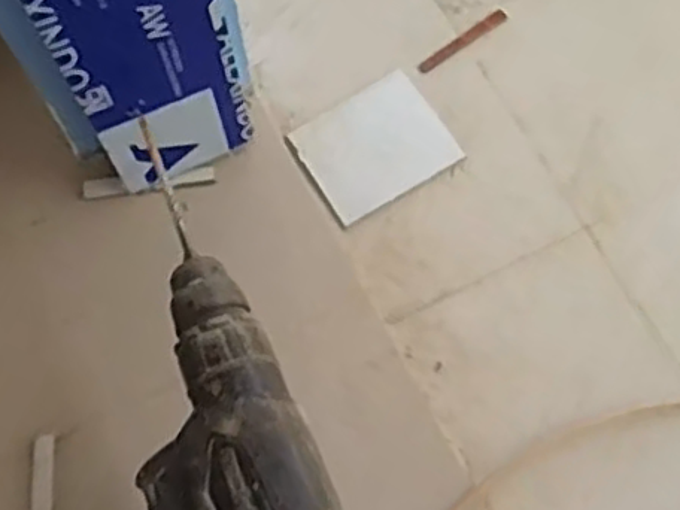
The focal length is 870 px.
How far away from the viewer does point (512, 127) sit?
0.699 m

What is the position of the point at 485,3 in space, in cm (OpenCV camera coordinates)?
(12.6, -21.7, 74.4)

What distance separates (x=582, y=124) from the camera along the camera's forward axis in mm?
698

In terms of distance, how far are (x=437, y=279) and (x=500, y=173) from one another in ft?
0.343

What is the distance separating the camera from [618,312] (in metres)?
0.643

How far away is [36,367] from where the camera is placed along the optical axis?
62.4 centimetres

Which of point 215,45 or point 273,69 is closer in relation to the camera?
point 215,45

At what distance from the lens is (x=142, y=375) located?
0.636 m

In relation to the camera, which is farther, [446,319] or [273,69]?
[273,69]

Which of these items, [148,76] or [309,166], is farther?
[309,166]

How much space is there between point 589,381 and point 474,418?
0.089 m

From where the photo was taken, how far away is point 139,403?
0.633 metres

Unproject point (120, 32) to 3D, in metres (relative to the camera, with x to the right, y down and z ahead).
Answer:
(-0.126, -0.128, 0.505)

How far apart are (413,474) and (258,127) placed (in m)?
0.294

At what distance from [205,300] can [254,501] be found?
11.6 centimetres

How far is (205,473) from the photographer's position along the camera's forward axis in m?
0.444

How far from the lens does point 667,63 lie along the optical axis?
71.6cm

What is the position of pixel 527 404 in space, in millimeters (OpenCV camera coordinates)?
(133, 107, 612)

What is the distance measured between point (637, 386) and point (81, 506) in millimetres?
403

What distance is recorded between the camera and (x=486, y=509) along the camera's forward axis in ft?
1.916

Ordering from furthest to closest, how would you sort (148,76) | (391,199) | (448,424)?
(391,199) → (448,424) → (148,76)

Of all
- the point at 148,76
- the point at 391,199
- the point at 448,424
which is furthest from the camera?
the point at 391,199

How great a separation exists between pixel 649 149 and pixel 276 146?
11.82 inches
